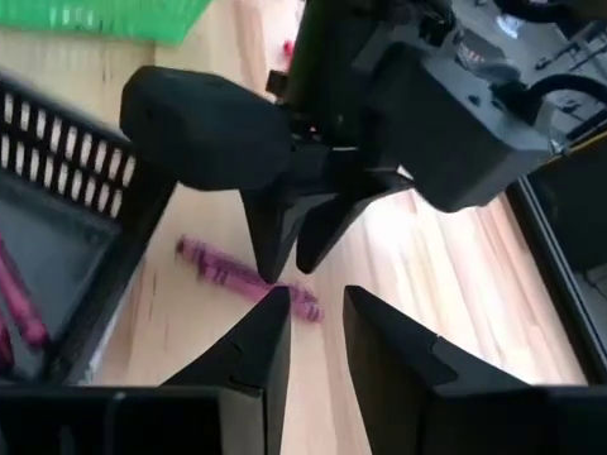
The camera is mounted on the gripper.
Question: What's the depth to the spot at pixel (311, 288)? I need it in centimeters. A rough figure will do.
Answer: approximately 26 centimeters

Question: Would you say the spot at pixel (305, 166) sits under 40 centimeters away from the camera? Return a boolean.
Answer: true

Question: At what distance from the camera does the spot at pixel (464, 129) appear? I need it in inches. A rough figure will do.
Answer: approximately 6 inches

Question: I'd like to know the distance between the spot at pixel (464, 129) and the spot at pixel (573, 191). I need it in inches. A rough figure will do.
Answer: approximately 93 inches

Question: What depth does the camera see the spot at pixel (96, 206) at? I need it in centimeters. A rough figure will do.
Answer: approximately 20 centimeters

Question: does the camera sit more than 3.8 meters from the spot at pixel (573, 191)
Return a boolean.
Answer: false

